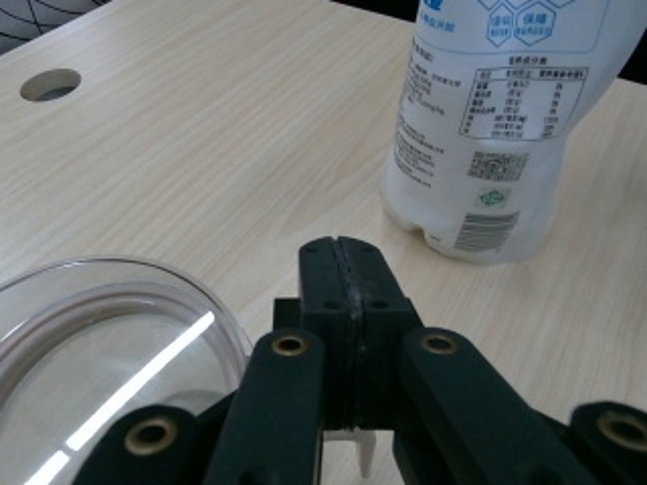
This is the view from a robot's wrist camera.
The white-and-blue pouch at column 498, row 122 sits 16.7 cm from the camera.
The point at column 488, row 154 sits 17.7 cm from the camera.
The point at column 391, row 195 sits 23.6 cm from the camera.
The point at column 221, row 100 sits 33.8 cm from the camera.
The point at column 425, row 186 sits 20.7 cm from the camera.
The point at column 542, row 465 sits 5.0 cm from the camera.
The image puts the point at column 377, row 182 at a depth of 28.2 cm.
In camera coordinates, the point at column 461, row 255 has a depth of 23.9 cm.
